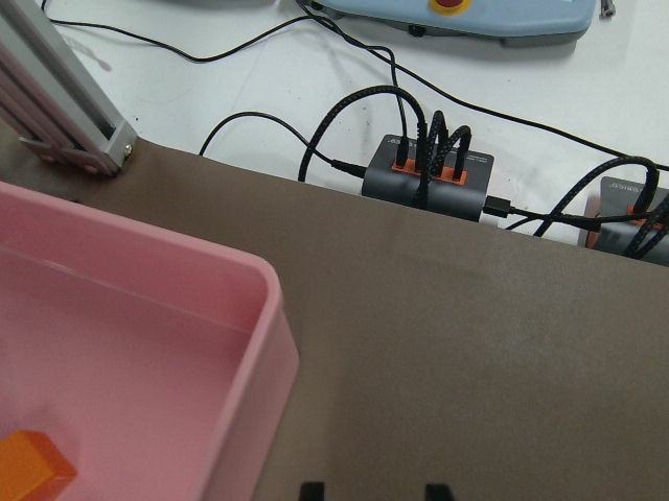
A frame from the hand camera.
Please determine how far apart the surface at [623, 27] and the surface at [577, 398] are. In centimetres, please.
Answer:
39.4 centimetres
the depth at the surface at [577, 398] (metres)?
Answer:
0.232 metres
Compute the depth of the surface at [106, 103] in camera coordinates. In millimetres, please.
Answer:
282 millimetres
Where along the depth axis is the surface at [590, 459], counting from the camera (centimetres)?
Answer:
22.0 centimetres
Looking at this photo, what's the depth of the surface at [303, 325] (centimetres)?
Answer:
26.0 centimetres
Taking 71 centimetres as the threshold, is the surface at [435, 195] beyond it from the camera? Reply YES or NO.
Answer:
NO
